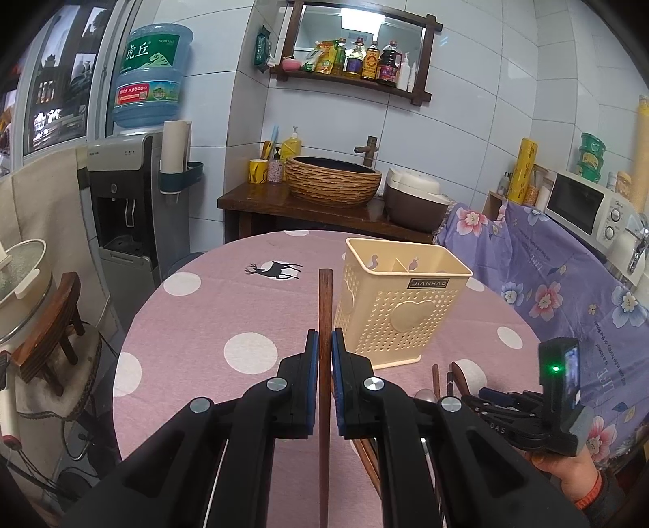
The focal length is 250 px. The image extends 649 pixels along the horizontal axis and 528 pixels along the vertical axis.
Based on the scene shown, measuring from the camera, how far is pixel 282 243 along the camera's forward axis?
577 mm

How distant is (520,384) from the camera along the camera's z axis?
294 millimetres

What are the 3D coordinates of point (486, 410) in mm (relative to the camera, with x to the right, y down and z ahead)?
(173, 147, 196)

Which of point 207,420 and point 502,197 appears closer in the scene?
point 207,420

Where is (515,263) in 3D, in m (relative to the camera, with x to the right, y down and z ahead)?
(0.853, -0.039, 0.879)

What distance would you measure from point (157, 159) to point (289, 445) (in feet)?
2.646

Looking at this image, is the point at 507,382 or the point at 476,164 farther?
the point at 476,164

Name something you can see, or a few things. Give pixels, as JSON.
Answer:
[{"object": "frame-cropped chopstick", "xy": [324, 308]}]

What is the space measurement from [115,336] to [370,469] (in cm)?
123.1

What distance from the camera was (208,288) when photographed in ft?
1.282

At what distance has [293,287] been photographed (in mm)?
439

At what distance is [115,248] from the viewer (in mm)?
691

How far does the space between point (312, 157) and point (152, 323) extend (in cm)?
97.3

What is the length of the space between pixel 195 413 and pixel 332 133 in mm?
1251

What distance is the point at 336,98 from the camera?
38.79 inches

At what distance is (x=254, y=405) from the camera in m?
0.067

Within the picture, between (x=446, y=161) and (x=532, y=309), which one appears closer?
(x=532, y=309)

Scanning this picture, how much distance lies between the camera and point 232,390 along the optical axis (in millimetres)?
248
